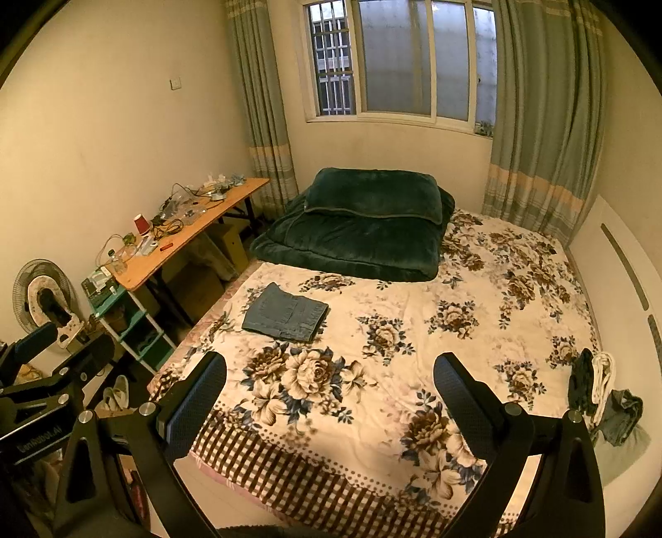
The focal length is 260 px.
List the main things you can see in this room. There is a bed with a floral cover, a folded green blanket, folded dark clothing, a cluttered desk, a fan, curtains, a window and black robot grippers.
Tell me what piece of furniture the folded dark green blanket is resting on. On the bed
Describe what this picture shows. A wide-angle view of a bedroom shows black robot arms in front of a bed with a floral cover, with a cluttered desk along the left wall and a curtained window at the back.
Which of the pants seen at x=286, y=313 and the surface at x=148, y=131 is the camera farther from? surface at x=148, y=131
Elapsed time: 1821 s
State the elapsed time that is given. The elapsed time is 1821 s.
